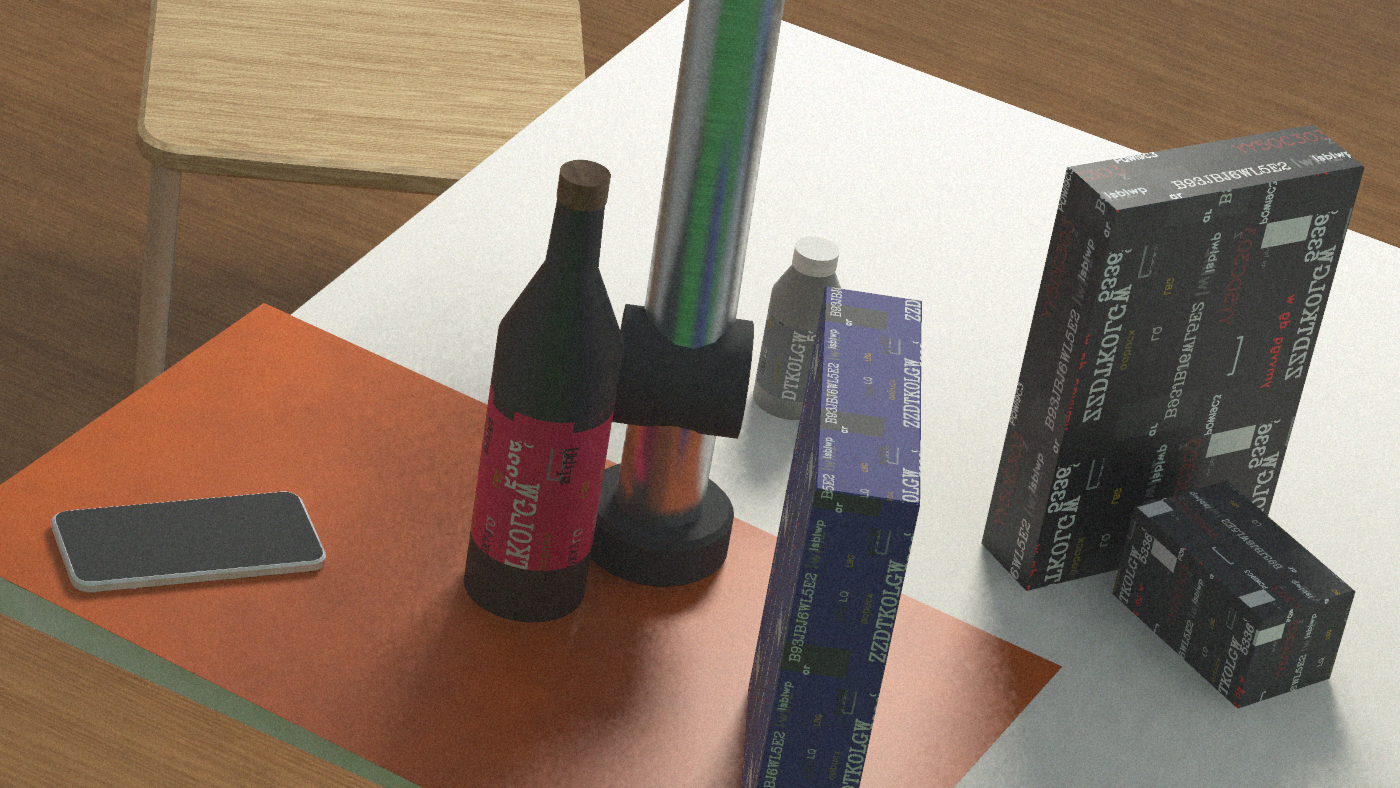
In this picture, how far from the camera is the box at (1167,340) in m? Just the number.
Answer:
2.43
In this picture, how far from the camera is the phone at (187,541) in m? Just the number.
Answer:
2.40
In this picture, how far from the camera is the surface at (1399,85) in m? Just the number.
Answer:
5.17
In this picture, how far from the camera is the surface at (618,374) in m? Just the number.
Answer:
2.33
